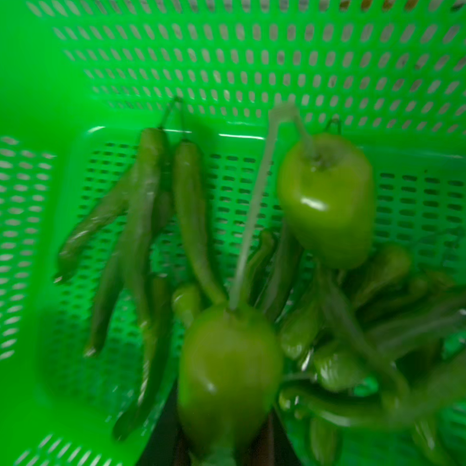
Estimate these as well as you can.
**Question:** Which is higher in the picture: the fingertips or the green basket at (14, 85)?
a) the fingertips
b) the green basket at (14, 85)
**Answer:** b

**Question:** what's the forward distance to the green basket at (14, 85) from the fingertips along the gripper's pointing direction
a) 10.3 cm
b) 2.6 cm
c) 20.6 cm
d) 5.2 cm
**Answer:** a

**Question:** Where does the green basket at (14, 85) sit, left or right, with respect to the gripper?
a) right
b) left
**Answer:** b

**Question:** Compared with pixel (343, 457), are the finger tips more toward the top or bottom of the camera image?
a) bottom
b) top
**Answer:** b

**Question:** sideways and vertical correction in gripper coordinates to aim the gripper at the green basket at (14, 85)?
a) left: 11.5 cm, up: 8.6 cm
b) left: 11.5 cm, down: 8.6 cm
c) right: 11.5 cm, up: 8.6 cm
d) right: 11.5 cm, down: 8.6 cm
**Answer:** a

